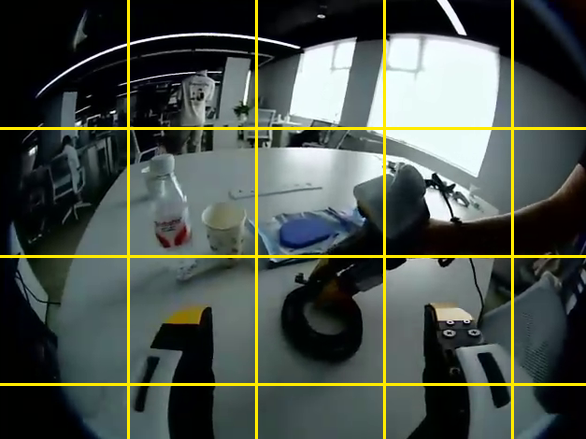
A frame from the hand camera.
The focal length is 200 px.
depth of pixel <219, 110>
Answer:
4769 mm
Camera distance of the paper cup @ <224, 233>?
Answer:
254 mm
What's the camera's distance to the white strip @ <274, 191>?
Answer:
563 mm
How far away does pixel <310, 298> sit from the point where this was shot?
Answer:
260 mm
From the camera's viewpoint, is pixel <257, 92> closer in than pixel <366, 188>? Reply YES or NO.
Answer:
NO
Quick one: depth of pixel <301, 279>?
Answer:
276 mm
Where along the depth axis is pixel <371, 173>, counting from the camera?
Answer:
911 mm
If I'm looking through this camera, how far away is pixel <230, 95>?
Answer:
4675 mm
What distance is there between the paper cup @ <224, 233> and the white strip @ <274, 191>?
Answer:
327 mm
